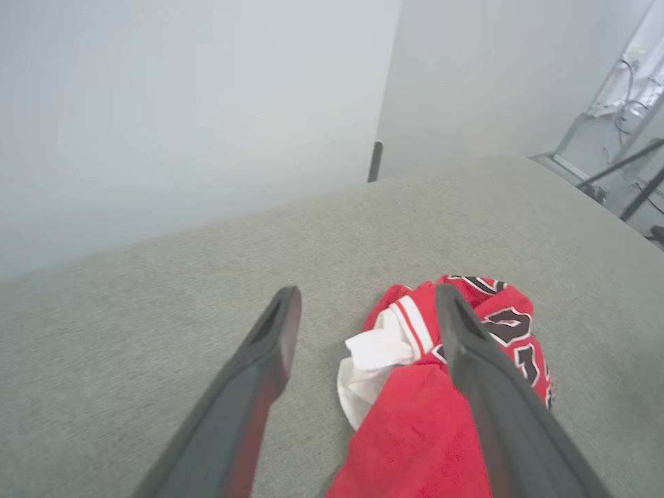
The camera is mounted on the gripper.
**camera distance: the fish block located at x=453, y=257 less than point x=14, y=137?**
The camera can't see the fish block from here.

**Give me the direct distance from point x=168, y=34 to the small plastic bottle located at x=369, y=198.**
I don't see a small plastic bottle.

**Give the pixel coordinates of the garment.**
x=414, y=409

